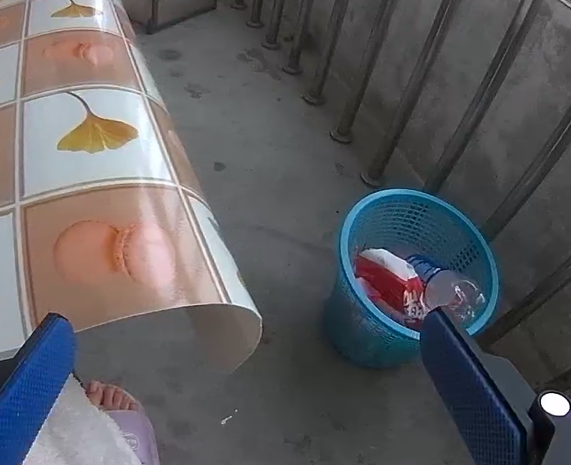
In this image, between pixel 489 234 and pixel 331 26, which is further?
pixel 331 26

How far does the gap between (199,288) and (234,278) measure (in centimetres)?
2.8

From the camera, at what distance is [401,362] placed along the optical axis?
2.268 feet

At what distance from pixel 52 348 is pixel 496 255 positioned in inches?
34.95

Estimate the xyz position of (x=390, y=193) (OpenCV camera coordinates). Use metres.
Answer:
(0.162, -0.059, 0.647)

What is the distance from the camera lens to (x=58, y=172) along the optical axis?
21.9 cm

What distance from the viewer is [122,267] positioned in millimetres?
193

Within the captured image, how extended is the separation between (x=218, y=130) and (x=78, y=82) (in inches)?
28.84

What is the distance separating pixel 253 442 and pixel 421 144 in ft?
2.42

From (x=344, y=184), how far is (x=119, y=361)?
1.980ft

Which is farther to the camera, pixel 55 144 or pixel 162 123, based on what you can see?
pixel 162 123

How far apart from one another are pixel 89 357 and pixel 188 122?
605 millimetres

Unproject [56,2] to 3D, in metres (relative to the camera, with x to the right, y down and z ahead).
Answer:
(-0.233, -0.235, 0.351)

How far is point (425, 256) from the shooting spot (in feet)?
2.36

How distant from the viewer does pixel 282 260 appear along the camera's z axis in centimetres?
80.6

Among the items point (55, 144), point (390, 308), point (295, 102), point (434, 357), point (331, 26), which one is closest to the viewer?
point (434, 357)

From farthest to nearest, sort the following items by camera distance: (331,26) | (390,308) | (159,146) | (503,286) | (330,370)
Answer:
(331,26), (503,286), (330,370), (390,308), (159,146)

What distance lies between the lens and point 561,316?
68.5cm

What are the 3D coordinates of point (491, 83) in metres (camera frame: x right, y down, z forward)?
(0.340, -0.232, 0.610)

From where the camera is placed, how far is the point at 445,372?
9.9cm

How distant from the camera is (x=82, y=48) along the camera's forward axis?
0.985 ft

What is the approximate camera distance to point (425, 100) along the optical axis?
2.994ft

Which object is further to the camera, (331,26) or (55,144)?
(331,26)
